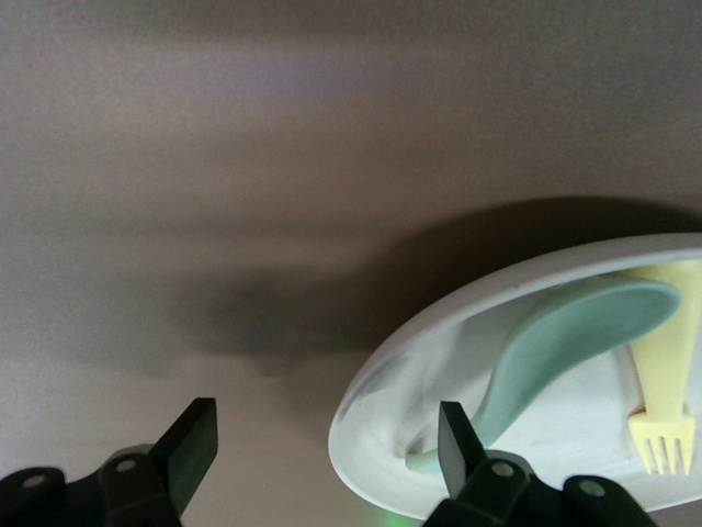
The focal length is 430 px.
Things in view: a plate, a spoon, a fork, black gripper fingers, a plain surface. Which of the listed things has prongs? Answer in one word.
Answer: Fork
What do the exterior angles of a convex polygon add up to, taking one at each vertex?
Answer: They always add up to 360 degrees.
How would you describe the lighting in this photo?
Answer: Dim, with soft shadows
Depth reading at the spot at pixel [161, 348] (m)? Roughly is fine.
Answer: approximately 0.16 m
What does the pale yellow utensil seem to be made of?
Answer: It seems to be made of plastic.
